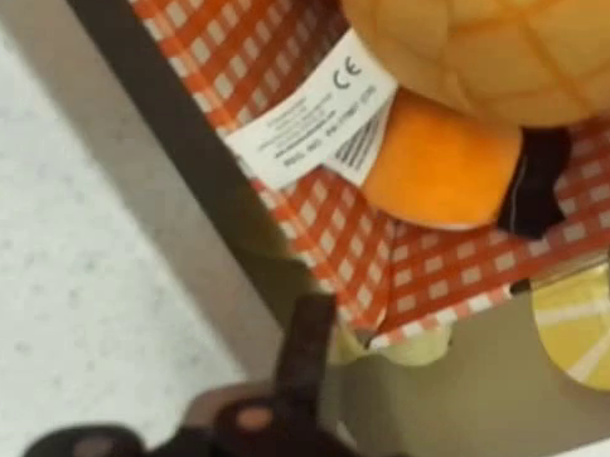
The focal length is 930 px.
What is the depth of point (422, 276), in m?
0.266
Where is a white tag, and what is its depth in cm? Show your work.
Pixel: (304, 129)
Opposite edges: (293, 92), (340, 146)
Span in the image = sqrt((340 - 293)**2 + (146 - 92)**2) = 72 px
Actual span ~ 1.8 cm
Depth = focal length * actual span / span in the image = 930 * 1.8 / 72 = 23.2 cm
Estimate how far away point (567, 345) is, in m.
0.256
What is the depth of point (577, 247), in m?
0.251
